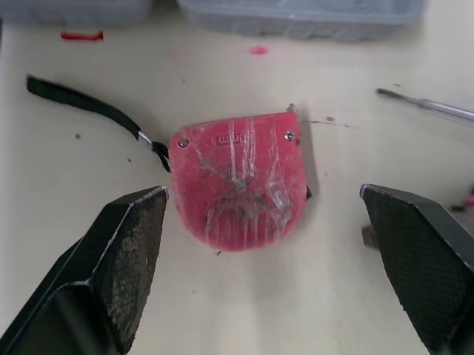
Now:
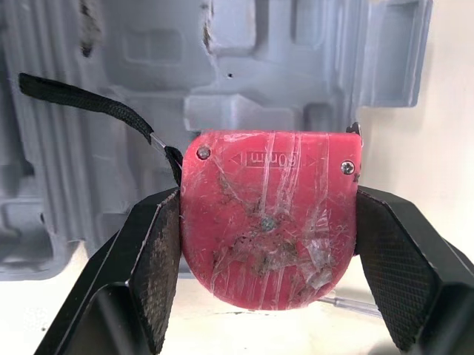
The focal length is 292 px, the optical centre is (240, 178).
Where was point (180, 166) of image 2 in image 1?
on the gripper
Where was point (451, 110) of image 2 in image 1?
out of view
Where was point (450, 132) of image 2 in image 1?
out of view
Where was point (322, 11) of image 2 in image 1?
out of view
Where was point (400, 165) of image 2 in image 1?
out of view
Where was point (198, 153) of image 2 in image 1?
moved
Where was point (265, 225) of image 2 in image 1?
moved
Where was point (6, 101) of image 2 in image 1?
out of view
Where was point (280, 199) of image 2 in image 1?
moved
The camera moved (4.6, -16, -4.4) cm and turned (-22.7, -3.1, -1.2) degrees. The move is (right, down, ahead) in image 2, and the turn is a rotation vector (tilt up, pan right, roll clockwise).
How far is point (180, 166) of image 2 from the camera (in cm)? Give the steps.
In image 1: it moves with the camera, so can't triangulate
Depth ≈ 11.0 cm
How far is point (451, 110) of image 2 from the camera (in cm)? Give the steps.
In image 1: out of view, so can't triangulate
Depth ≈ 12.8 cm
